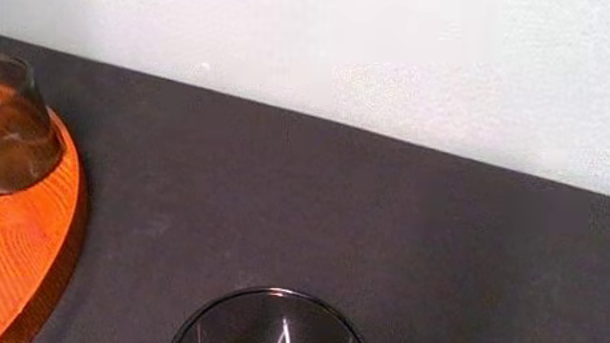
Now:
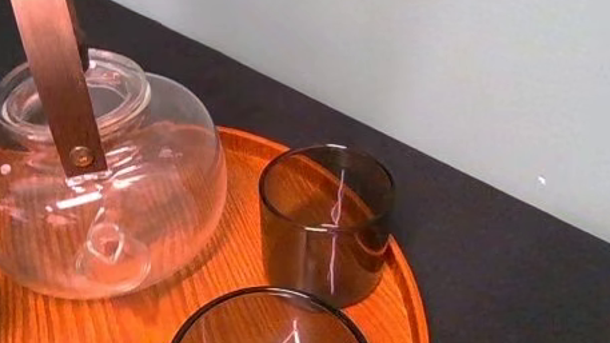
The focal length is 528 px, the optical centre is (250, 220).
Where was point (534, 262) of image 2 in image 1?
[192, 125]
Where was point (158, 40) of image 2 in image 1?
out of view
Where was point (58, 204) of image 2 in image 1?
out of view
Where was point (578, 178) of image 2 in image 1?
[222, 55]
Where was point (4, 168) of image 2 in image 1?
out of view
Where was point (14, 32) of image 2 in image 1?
out of view
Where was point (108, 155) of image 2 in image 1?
out of view
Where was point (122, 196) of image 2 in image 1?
out of view
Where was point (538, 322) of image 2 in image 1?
[185, 165]
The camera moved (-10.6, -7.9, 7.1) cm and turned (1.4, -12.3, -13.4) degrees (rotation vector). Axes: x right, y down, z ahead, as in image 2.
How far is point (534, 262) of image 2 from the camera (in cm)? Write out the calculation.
In image 1: (192, 125)
Lens distortion: small
With the camera's turn undone = (192, 125) rotated by (-1.4, 12.3, 13.4) degrees = (327, 140)
Parallax in x = 327 - 534 = -207 px
Pixels from centre = 327 - 250 = 77 px
Depth = (focal length * move right - pixels from centre * move ahead) / parallax = (528 * (-10.6) - 77 * 7.1) / (-207) = (-5596.8 - 546.7) / (-207) = -6143.5 / (-207) = 29.7 cm
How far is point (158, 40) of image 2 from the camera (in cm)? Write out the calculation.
In image 1: out of view, so can't triangulate
Estimated depth ≈ 54.5 cm
